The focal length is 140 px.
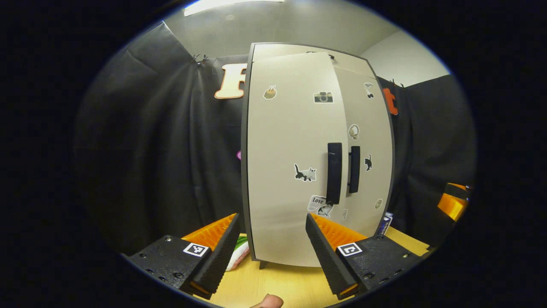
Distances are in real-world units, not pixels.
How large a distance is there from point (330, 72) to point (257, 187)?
1.272 ft

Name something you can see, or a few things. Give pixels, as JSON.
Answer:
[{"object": "table", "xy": [278, 285]}]

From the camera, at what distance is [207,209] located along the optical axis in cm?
67.6

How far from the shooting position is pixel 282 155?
1.047ft

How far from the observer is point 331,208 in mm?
278

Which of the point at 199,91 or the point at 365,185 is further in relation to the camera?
the point at 199,91

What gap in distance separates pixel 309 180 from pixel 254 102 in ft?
0.879

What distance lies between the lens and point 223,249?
0.250 ft

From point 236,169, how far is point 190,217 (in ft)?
1.331

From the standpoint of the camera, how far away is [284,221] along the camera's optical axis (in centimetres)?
32.1

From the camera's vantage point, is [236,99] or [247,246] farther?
[236,99]

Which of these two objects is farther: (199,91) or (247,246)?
(199,91)

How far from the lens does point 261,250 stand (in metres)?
0.348

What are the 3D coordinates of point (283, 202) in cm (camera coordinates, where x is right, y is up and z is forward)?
(2.7, -13.1, 32.0)

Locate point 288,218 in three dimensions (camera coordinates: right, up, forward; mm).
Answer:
(41, -184, 317)

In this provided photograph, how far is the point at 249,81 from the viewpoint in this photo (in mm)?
356

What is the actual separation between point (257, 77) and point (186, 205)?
2.342ft

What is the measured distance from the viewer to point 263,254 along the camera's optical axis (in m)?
0.346
